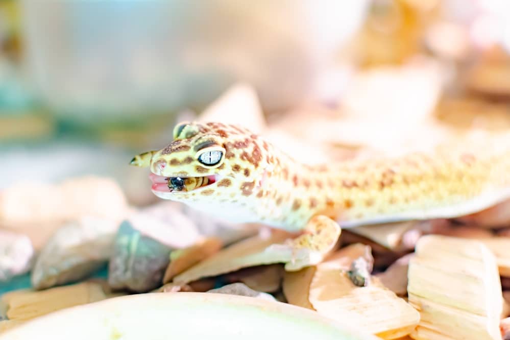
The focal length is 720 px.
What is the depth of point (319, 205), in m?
0.16
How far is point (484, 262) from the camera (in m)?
0.15
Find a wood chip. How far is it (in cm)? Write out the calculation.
Location: (242, 257)
Opposite edges: (173, 278), (291, 236)
Span in pixels = sqrt((291 - 173)^2 + (278 - 236)^2) = 125 px
True span: about 2.7 cm
Distance = focal length * true span / span in pixels = 720 * 2.7 / 125 = 15.6 cm
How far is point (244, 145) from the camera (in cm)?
14.6
